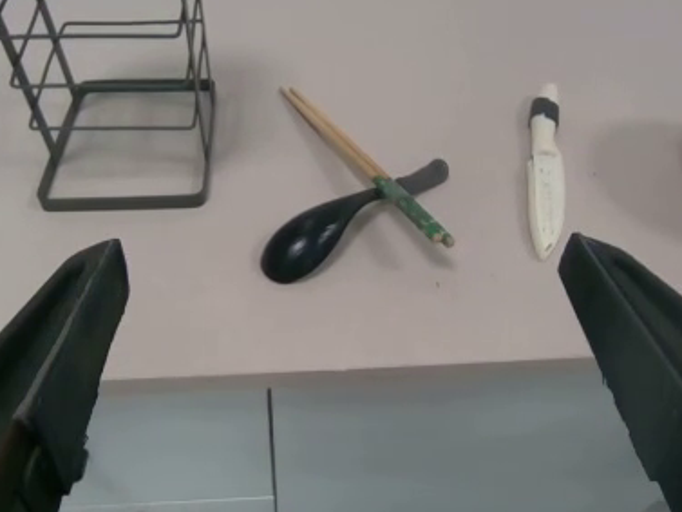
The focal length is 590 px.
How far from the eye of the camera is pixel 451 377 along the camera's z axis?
338mm

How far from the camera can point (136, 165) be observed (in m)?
0.424

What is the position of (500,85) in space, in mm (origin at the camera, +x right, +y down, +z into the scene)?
(143, -154, 550)

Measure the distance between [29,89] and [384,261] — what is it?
0.816 ft

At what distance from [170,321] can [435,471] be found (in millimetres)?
277

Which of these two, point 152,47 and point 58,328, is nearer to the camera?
point 58,328

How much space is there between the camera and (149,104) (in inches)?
18.85

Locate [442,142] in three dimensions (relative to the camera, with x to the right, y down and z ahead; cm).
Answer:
(8.0, -9.0, 48.1)

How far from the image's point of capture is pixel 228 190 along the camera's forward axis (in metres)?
0.417

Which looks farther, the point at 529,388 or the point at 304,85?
the point at 304,85

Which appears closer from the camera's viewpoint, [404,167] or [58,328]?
[58,328]

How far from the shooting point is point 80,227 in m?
0.384

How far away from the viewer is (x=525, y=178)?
1.497ft

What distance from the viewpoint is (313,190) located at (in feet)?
1.390

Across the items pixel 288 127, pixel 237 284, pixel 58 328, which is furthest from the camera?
pixel 288 127

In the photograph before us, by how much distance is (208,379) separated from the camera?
315 mm

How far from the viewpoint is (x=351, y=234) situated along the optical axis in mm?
397

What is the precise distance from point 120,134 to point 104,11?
0.226 meters

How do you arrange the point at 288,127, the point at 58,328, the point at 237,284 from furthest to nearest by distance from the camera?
the point at 288,127
the point at 237,284
the point at 58,328

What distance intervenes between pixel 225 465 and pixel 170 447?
2.15 inches

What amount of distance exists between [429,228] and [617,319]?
0.257 m

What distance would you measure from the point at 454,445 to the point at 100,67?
437 mm

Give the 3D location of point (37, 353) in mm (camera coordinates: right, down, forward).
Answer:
(-48, 15, 89)
